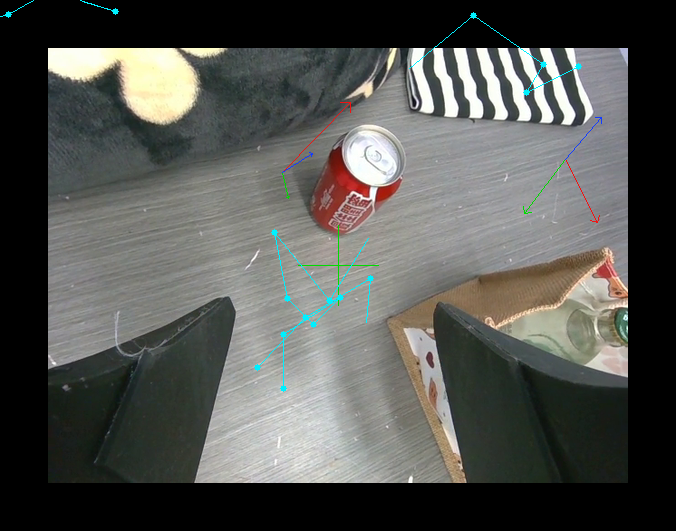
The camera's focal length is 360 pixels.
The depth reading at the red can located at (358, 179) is 27.6 cm.
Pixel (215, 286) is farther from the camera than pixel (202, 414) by 22.4 cm.
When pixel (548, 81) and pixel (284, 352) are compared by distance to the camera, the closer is pixel (284, 352).
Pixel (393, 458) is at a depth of 34.8 cm.
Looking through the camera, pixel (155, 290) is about 32.5 cm away.
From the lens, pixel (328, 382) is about 34.8 cm away.
